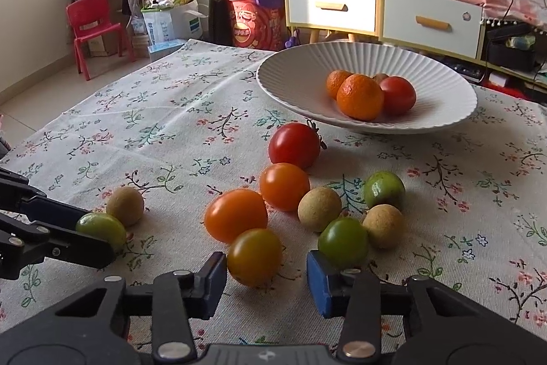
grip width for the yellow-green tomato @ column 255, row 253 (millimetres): 30
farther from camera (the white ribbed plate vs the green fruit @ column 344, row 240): white ribbed plate
